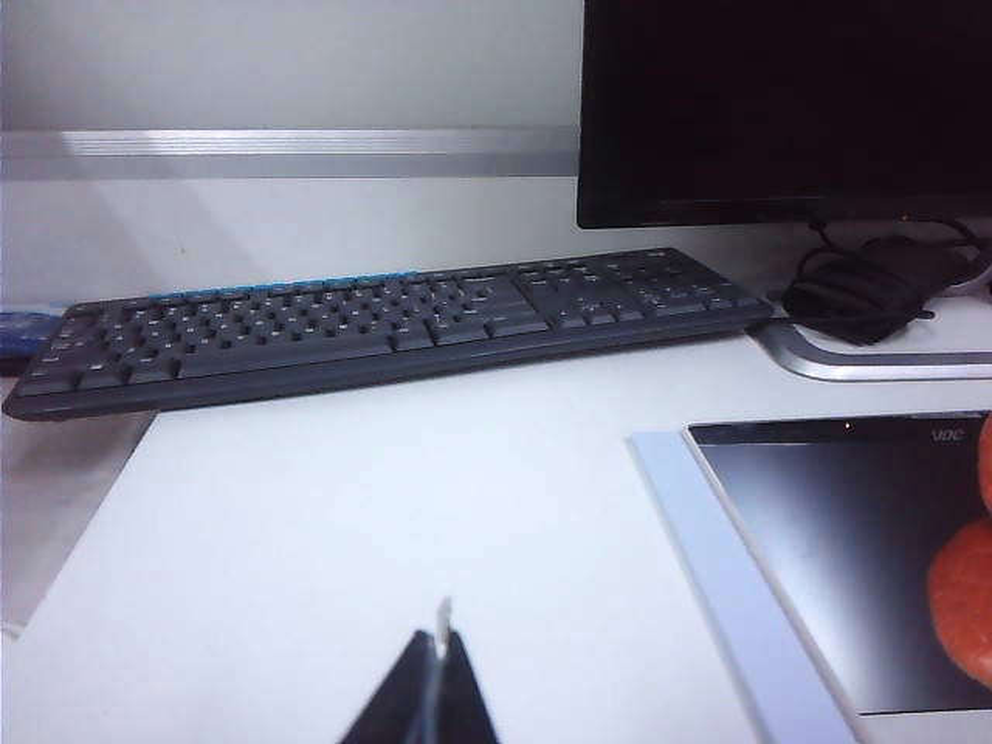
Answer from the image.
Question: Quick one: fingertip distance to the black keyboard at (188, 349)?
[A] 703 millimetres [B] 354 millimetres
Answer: [B] 354 millimetres

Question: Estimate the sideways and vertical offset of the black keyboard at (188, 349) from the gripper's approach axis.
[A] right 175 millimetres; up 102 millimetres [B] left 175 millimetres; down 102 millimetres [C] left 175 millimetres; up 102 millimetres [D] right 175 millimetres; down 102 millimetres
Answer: [B] left 175 millimetres; down 102 millimetres

